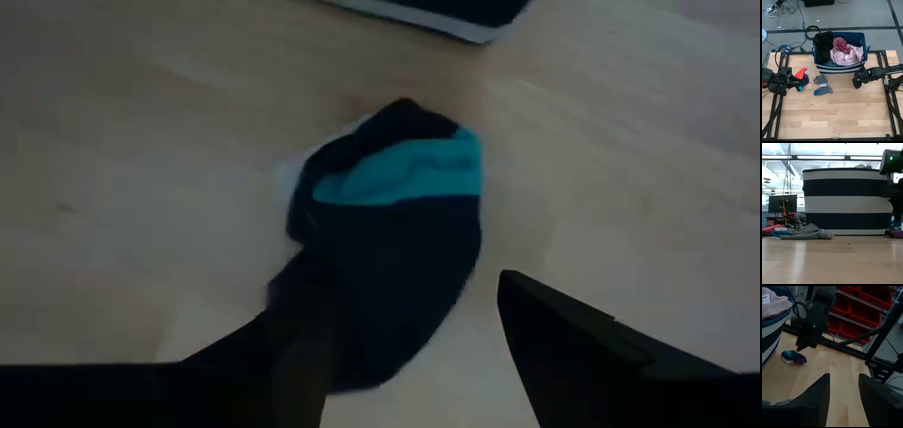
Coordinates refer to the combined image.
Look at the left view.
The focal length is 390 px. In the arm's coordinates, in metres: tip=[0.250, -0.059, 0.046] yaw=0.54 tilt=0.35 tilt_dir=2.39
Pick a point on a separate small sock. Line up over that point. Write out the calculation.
Separate small sock: pixel (386, 226)
Spot straight below the gripper: (421, 266)
Offset right in the picture ≈ -0.011 m
Offset up in the picture ≈ 0.014 m
Picture right, in the arm's axes = (cos(yaw), sin(yaw)) = (cos(0.54), sin(0.54)) = (0.858, 0.514)
Picture up, in the arm's axes = (-sin(yaw), cos(yaw)) = (-0.514, 0.858)
Move = offset right × picture right + offset up × picture up = -0.011 × (0.858, 0.514) + 0.014 × (-0.514, 0.858) = (-0.017, 0.006) m
Goal = tip + move = (0.250, -0.059) + (-0.017, 0.006) = (0.233, -0.053) m
Distance to move = √((-0.017)² + 0.006²) = 0.018 m
Lined up before the move (within 0.02 m)? 0.018 < 0.02, so yes
